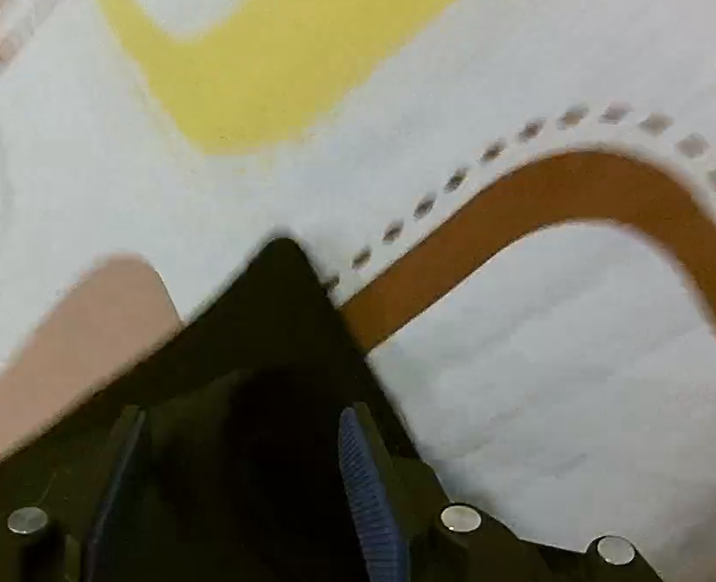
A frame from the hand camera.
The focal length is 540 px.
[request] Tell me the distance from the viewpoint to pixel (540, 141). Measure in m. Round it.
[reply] around 0.15 meters
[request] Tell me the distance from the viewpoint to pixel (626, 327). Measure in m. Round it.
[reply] around 0.13 meters
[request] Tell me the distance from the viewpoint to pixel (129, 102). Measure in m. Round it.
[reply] around 0.24 meters
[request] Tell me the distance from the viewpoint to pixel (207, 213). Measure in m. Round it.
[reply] around 0.20 meters
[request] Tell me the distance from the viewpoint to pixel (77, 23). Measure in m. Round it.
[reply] around 0.29 meters
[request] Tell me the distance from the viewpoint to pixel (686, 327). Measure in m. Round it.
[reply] around 0.12 meters
